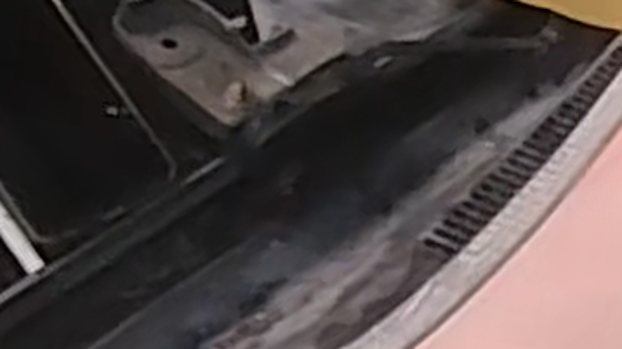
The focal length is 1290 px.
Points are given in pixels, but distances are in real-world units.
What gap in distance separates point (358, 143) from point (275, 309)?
118 mm

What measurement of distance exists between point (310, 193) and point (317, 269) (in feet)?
0.14

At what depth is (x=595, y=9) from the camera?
755mm

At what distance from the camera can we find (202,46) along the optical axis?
0.68 metres

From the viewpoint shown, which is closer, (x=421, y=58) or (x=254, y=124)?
(x=254, y=124)

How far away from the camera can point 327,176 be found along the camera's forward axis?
670 mm

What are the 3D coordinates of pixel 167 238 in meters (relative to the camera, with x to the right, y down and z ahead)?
(-0.067, 0.030, 0.623)

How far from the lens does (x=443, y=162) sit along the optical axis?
69.7 cm

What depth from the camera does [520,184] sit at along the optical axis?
65.2 cm

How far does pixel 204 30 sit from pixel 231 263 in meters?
0.13

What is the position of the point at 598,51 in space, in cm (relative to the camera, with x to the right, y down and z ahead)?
(17.1, -7.3, 75.4)

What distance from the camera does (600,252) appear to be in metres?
0.61

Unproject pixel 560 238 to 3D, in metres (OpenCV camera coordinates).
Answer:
(0.121, 0.031, 0.620)

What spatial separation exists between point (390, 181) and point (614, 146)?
4.71 inches

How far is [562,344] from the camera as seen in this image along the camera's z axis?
0.57m

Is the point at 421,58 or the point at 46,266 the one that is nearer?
the point at 46,266

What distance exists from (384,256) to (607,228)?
10.9 cm

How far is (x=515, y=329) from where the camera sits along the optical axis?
579mm

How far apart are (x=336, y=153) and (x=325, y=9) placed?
0.10 metres

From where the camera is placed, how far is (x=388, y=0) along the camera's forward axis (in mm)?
758
